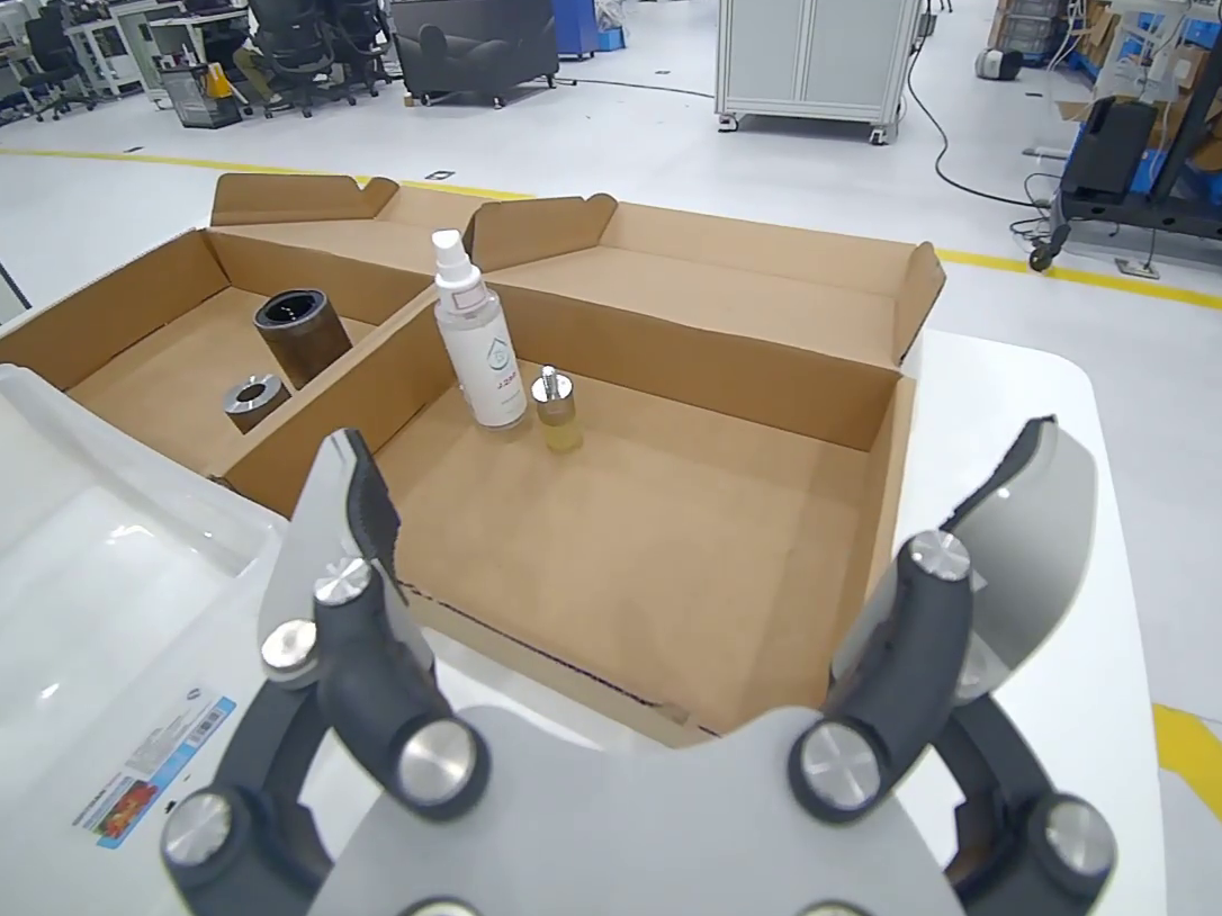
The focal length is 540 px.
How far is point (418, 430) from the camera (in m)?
0.389
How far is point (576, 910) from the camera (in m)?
0.048
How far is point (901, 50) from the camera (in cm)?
248.6
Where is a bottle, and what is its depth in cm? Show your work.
Position in the image: (469, 311)
Endpoints: (443, 338), (504, 319)
Apparent span = √((504 − 443)² + (338 − 319)²) = 64 px
True span ≈ 3.9 cm
Distance from the camera = focal length × true span ÷ apparent span = 540 × 3.9 ÷ 64 = 32.9 cm
